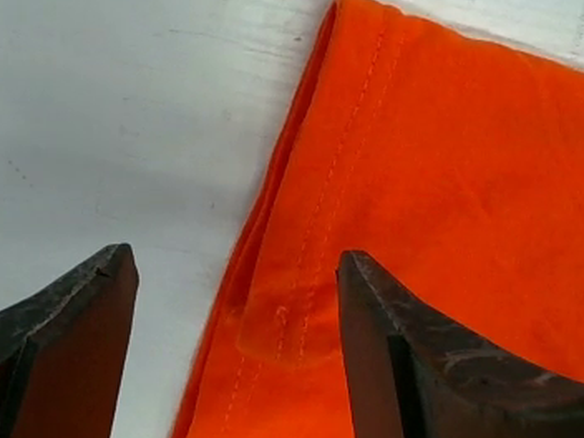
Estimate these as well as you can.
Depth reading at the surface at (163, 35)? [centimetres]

18.1

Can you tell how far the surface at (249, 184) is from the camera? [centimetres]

19.5

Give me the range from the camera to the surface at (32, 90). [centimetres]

18.0

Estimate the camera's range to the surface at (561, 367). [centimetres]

22.2

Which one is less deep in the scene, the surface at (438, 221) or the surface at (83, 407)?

surface at (83, 407)

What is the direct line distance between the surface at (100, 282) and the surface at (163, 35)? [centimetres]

8.8

